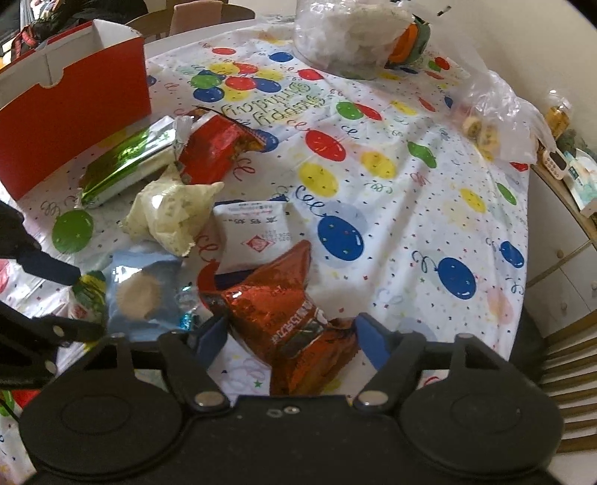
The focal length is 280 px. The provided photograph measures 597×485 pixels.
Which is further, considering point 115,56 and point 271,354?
point 115,56

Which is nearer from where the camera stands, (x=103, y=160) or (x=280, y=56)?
(x=103, y=160)

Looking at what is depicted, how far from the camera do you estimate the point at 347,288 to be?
20.3 cm

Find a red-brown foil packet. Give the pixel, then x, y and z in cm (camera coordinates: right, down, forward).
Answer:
(294, 317), at (0.1, 3.0, 12.9)

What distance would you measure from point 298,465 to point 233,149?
8.80 inches

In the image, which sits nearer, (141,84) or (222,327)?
(222,327)

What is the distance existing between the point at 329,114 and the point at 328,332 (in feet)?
0.936

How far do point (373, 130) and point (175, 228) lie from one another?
272 mm

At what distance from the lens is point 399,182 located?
275 mm

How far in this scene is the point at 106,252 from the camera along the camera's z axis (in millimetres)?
179

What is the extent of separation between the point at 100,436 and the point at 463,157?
46.5 centimetres

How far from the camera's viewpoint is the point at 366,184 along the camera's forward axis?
0.865ft

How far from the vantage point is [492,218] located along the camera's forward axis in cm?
28.9

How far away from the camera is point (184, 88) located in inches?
11.91

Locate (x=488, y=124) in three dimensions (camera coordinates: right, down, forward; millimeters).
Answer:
(325, -215, 340)

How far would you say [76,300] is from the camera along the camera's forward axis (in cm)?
14.2

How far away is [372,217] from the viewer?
9.55 inches

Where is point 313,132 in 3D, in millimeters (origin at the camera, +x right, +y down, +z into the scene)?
(22, -135, 288)

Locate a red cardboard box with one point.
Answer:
[75,108]

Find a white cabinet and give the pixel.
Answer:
(559, 276)

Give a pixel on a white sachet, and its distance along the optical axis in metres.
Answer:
(253, 231), 0.196 metres
